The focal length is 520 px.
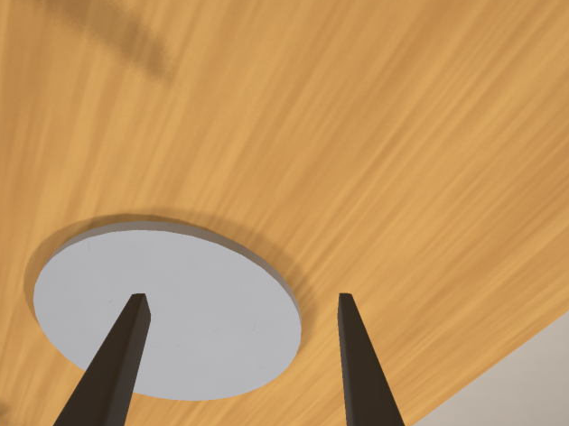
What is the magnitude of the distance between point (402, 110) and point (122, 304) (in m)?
0.107

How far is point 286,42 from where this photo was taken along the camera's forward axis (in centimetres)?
11.7

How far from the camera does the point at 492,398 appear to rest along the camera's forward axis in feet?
5.116

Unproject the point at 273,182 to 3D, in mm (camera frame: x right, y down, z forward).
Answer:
(-3, -8, 142)

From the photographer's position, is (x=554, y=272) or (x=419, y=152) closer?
(x=419, y=152)

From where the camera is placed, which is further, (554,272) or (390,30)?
(554,272)

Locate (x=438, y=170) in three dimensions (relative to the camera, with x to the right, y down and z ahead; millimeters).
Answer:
(40, -11, 137)

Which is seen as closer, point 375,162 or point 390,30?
point 390,30

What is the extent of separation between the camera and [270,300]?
0.166 meters

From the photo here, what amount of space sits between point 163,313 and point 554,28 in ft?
0.444

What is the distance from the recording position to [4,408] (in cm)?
22.3

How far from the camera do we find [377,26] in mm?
114

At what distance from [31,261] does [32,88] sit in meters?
0.062

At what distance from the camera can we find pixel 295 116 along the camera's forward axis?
0.129 meters

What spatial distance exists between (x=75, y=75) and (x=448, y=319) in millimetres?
134

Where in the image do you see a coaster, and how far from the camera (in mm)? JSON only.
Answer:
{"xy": [192, 300], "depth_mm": 167}

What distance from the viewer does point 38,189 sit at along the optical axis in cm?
14.7

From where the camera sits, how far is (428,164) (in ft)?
0.446
